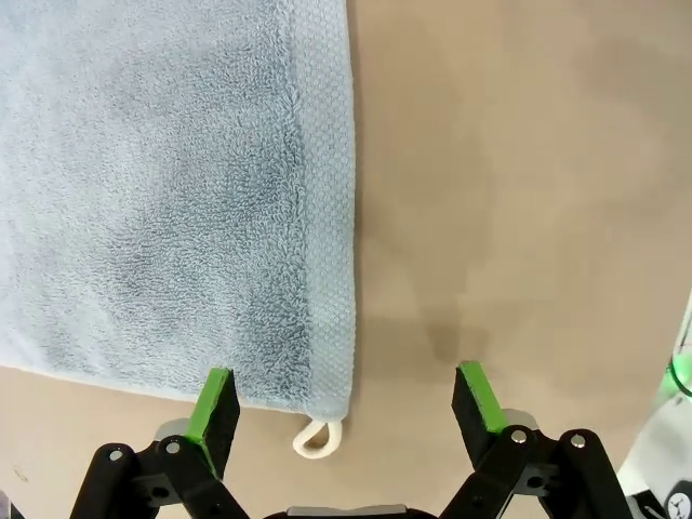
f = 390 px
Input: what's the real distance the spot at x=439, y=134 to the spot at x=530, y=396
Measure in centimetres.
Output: Best guess: 12.1 centimetres.
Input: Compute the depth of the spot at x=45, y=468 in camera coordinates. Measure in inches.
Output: It's about 8.7 inches away.
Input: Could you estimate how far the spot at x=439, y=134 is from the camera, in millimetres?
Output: Roughly 123 millimetres.
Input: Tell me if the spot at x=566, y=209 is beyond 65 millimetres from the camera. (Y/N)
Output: Y
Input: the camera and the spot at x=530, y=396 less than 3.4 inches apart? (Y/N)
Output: N
